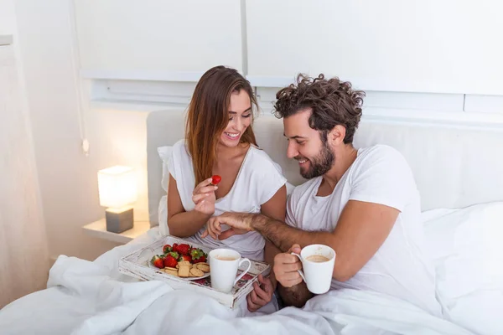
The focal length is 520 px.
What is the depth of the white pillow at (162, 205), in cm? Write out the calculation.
Edge pixels: (164, 145), (161, 234)
Real size ≈ 37.4 cm
Size in the image = √((164 − 161)² + (234 − 145)²) = 89 px
Distance = focal length × real size / size in the image = 520 × 37.4 / 89 = 218.5 cm
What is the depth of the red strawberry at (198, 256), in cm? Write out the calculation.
Edge pixels: (190, 254), (206, 254)
Real size ≈ 5.6 cm
Size in the image = 206 − 190 = 16 px
Distance = focal length × real size / size in the image = 520 × 5.6 / 16 = 182.0 cm
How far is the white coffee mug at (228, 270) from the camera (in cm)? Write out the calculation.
Edge pixels: (227, 248), (227, 293)
Real size ≈ 12.8 cm
Size in the image = 293 − 248 = 45 px
Distance = focal length × real size / size in the image = 520 × 12.8 / 45 = 147.9 cm
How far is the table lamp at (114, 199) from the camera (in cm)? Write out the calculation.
Edge pixels: (115, 165), (121, 233)
Real size ≈ 33.4 cm
Size in the image = √((121 − 115)² + (233 − 165)²) = 68 px
Distance = focal length × real size / size in the image = 520 × 33.4 / 68 = 255.4 cm
